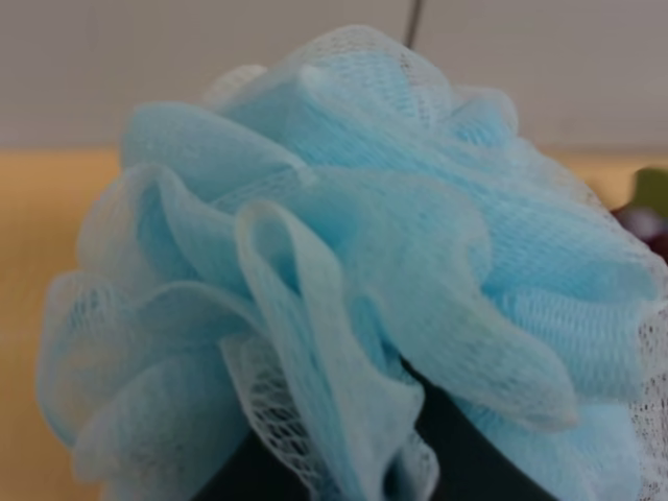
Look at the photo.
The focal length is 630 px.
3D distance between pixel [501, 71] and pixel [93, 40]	210 mm
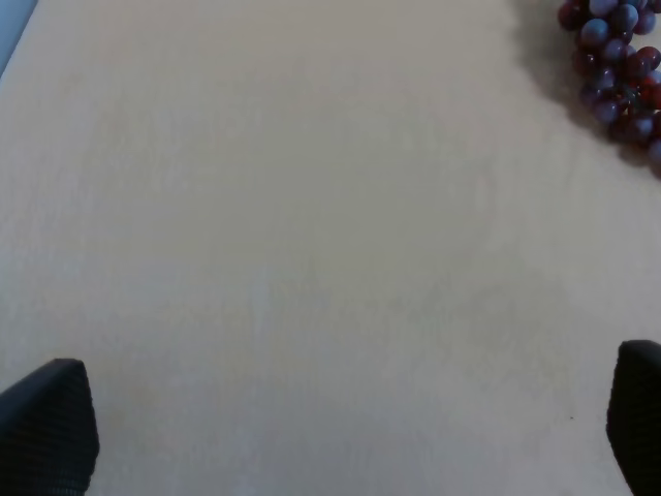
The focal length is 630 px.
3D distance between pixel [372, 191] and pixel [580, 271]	144 mm
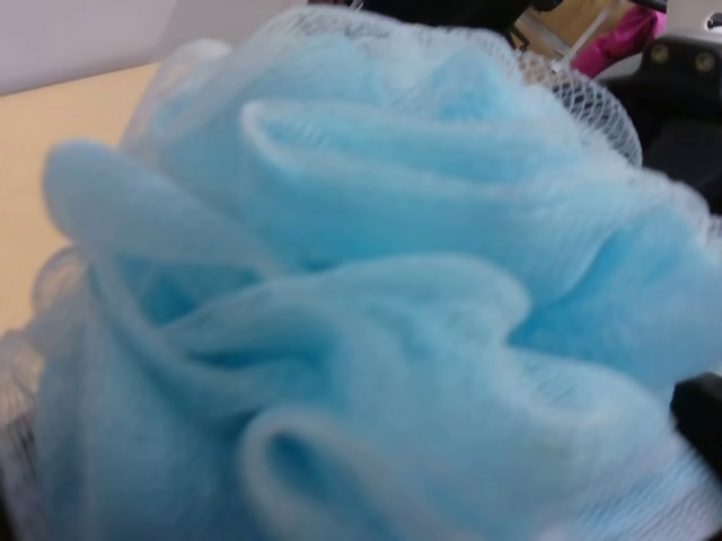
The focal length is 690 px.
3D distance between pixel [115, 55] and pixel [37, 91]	109 mm
